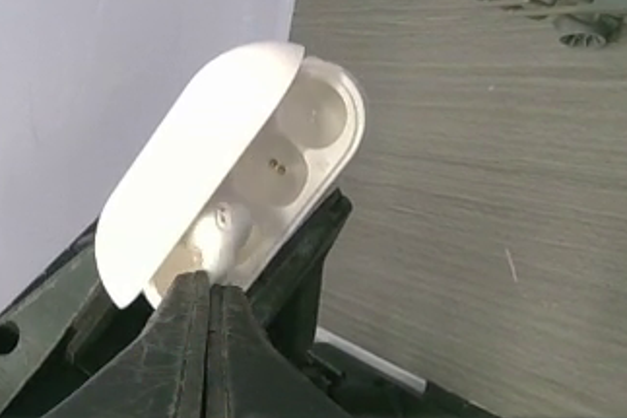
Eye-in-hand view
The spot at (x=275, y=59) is thirty-four centimetres above the table.
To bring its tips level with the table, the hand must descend thirty-five centimetres.
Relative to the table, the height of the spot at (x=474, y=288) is zero centimetres.
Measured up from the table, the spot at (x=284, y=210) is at thirty-three centimetres.
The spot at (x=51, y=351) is thirty-six centimetres above the table.
